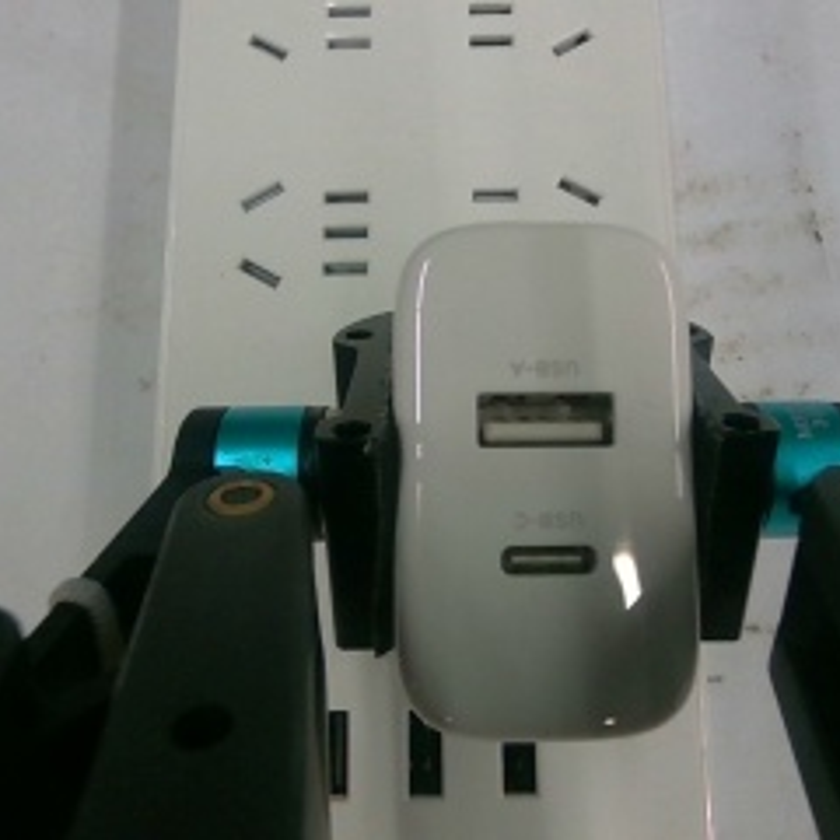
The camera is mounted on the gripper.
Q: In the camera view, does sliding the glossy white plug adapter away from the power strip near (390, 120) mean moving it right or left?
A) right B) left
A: A) right
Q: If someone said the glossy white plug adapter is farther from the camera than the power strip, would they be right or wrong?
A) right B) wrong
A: B) wrong
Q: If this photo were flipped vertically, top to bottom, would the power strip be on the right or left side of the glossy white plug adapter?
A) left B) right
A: A) left
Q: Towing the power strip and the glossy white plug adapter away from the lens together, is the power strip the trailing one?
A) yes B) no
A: B) no
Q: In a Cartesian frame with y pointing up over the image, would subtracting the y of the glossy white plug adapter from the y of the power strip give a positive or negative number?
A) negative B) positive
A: B) positive
